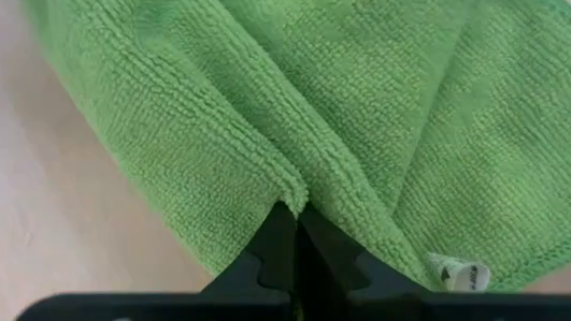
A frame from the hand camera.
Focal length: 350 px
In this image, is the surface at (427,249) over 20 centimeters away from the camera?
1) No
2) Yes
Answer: 1) No
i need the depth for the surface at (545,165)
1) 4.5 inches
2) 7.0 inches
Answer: 1) 4.5 inches
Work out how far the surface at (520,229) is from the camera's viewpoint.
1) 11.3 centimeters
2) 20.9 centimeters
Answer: 1) 11.3 centimeters
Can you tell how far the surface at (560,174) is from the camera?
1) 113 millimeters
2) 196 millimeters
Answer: 1) 113 millimeters
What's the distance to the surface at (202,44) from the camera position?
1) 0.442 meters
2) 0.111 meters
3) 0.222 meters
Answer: 2) 0.111 meters
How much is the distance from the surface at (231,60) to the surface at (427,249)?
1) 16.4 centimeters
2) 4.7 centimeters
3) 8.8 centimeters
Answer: 3) 8.8 centimeters
